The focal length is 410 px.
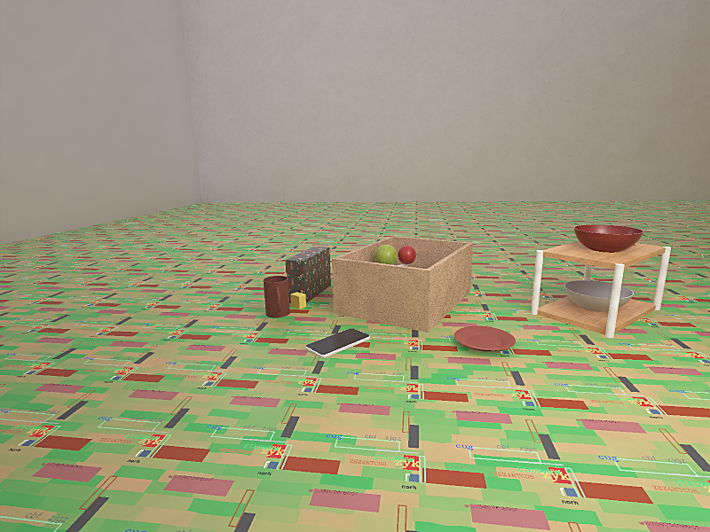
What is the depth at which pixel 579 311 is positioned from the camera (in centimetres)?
117.7

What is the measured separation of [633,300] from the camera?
1.261 metres

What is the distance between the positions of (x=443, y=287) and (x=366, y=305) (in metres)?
0.220

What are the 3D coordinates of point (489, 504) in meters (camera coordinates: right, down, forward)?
(0.179, 0.317, 0.548)

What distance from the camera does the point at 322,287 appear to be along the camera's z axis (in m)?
1.448

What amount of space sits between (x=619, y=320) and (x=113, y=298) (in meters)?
1.576

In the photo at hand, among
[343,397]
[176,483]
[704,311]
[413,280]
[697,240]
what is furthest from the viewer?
[697,240]

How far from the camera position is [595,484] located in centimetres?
57.7

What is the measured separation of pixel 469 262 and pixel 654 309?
54.1cm

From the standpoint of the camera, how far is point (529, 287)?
1446 millimetres

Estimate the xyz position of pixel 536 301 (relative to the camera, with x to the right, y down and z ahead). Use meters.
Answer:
(0.523, 0.104, 1.188)

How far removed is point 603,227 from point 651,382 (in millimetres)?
536

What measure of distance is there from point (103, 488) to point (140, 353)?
1.507 feet

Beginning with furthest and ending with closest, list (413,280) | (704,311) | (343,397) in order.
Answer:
(704,311), (413,280), (343,397)

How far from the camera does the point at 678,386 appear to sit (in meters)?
0.816

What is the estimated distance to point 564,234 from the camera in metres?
2.405

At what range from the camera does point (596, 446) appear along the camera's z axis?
65.2cm

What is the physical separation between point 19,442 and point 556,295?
55.50 inches

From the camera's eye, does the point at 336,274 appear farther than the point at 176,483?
Yes

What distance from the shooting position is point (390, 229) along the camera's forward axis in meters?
2.708

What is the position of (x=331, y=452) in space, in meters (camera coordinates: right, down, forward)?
(-0.037, 0.295, 0.650)

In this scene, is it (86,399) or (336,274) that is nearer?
(86,399)

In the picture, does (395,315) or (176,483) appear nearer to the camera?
(176,483)
